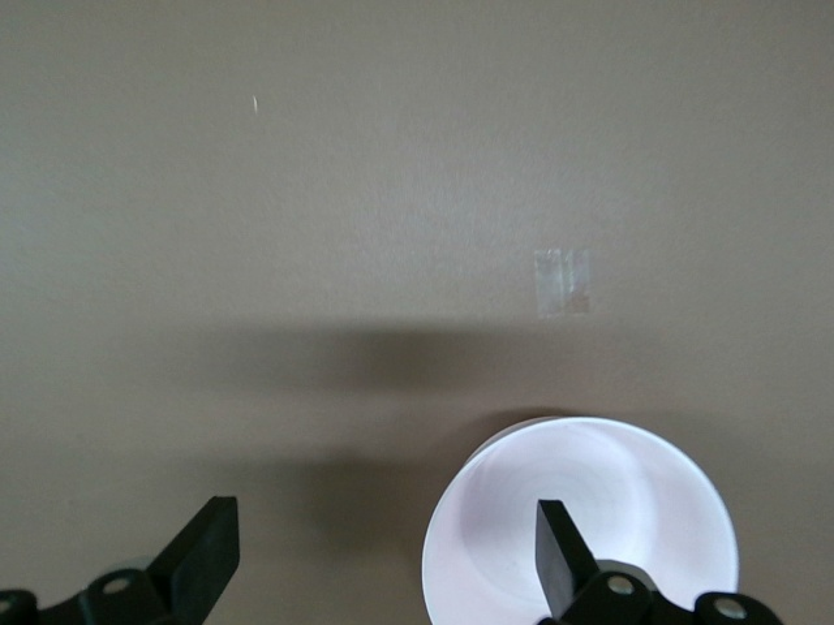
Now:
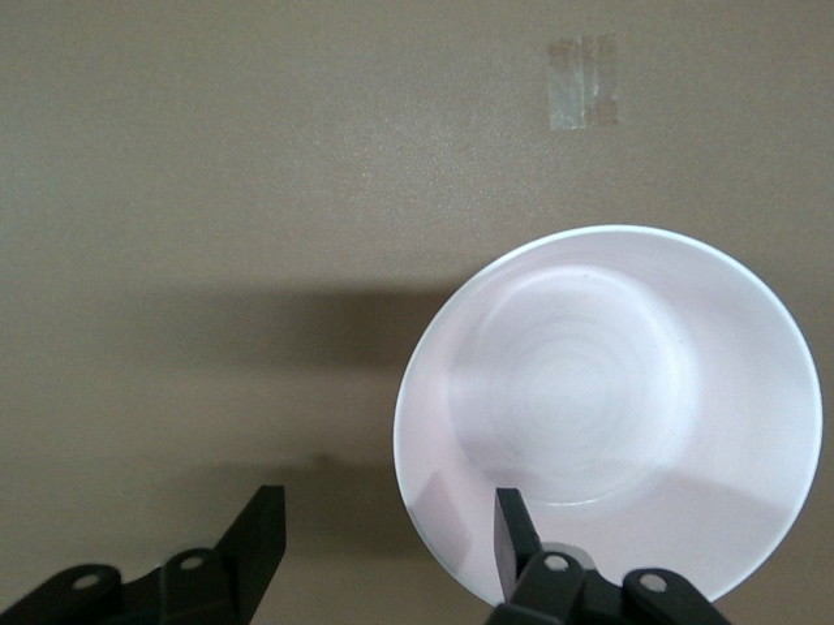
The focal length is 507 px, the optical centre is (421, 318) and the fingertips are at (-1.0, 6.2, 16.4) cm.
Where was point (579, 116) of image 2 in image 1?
[559, 306]
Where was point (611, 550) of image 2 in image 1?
out of view
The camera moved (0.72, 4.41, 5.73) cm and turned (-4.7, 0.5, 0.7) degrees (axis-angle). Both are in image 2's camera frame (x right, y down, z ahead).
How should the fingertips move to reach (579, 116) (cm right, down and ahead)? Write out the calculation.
In image 1: (559, 306)
Lens distortion: small
Corrected for the turn = (559, 306) rotated by (4.7, -0.5, -0.7) degrees = (555, 263)
Parallax in y = 263 - 116 = 147 px
Pixels from centre = 263 - 318 = -55 px
Depth = (focal length · move down - pixels from centre · move ahead) / parallax = (507 · 4.41 - (-55) · 5.73) / 147 = (2235.87 - (-315.15)) / 147 = 2551.02 / 147 = 17.4 cm
Right of the camera = (x - centre x) · depth / focal length = (579 - 421) · 17.4 / 507 = 5.4 cm
Down from the camera = (y - centre y) · depth / focal length = (116 - 318) · 17.4 / 507 = -6.9 cm
Offset = (right, down, depth) - fingertips = (5.4, -6.9, 17.4) - (-1.0, 6.2, 16.4) = (6.4, -13.1, 1.0) cm
Between the fingers? no
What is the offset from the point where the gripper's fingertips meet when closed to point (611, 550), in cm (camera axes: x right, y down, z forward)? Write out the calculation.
In image 1: out of view, so can't triangulate
Depth ≈ 17.7 cm
Right of the camera = (x - centre x) · depth / focal length = (611 - 421) · 17.7 / 507 = 6.6 cm
Down from the camera = (y - centre y) · depth / focal length = (550 - 318) · 17.7 / 507 = 8.1 cm
Offset = (right, down, depth) - fingertips = (6.6, 8.1, 17.7) - (-1.0, 6.2, 16.4) = (7.6, 1.9, 1.3) cm
Between the fingers? no
